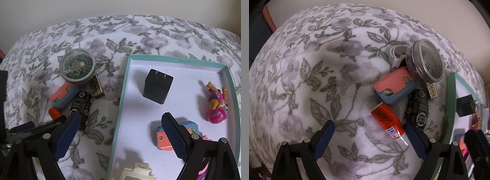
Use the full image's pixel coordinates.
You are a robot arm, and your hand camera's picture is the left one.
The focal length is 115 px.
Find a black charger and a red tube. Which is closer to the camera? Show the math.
Black charger: at (158, 86), depth ≈ 15.4 cm
Red tube: at (54, 113), depth ≈ 18.7 cm
Compare the depths: 15.4 < 18.7
Closer: black charger
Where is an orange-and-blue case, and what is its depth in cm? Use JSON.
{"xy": [164, 140], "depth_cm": 13.8}
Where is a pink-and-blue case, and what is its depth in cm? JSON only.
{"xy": [62, 96], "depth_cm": 20.7}
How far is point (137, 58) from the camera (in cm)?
22.3
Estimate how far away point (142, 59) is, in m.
0.222
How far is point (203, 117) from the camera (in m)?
0.160
